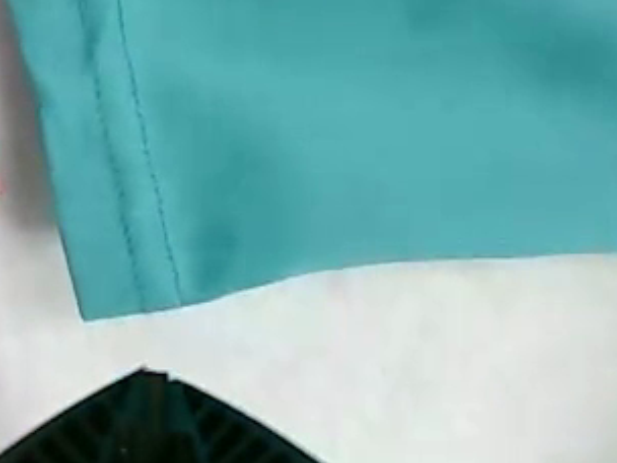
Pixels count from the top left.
Along the camera's viewing axis, the spot at 277,246 is 7.8 in out.
The spot at 1,33 lies at a distance from the spot at 364,90 of about 2.8 in.
The real-world distance between the spot at 398,254 and the spot at 208,114 is approximately 2.0 in.
The estimated distance from the spot at 242,96 to the spot at 277,246 is 1.3 in.
Along the camera's viewing axis, the spot at 364,90 is 7.3 in out.
